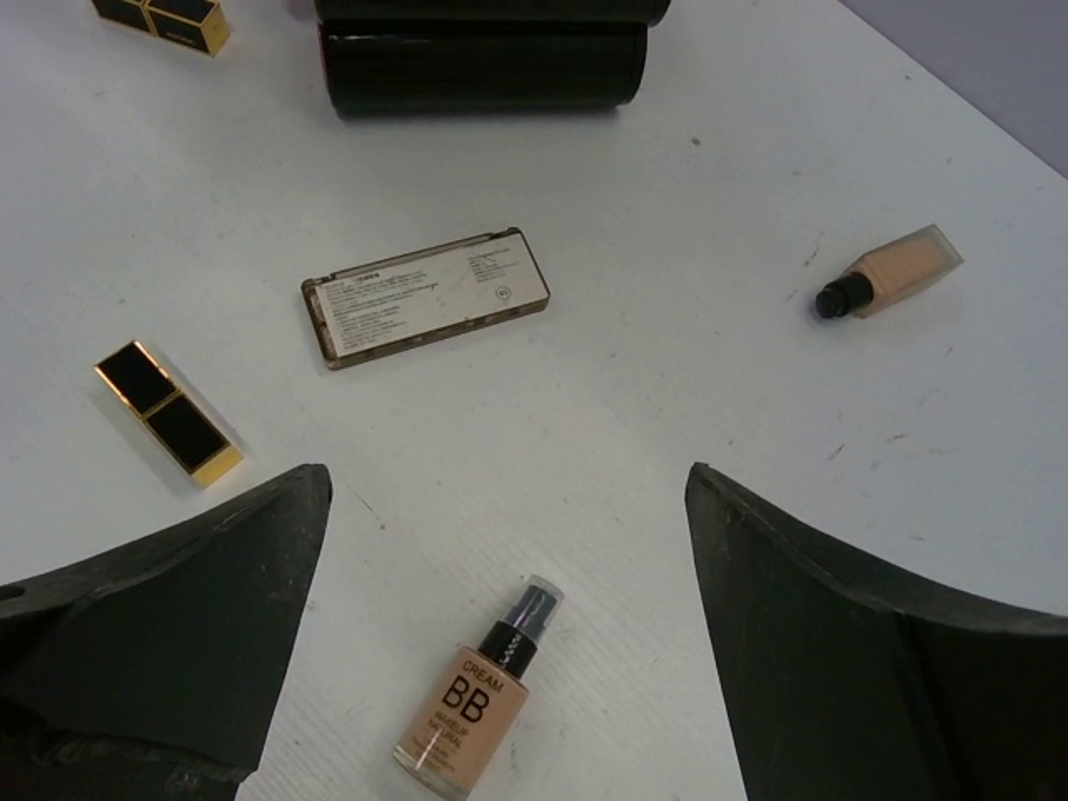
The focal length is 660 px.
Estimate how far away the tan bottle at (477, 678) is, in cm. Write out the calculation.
Real size ≈ 3.3 cm
Edge pixels: (453, 663), (520, 706)
Size in the image = √((520 − 453)² + (706 − 663)²) = 80 px
Distance = focal length × real size / size in the image = 660 × 3.3 / 80 = 27.2 cm
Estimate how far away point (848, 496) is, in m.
0.37
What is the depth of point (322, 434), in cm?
33.3
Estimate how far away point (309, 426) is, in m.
0.33
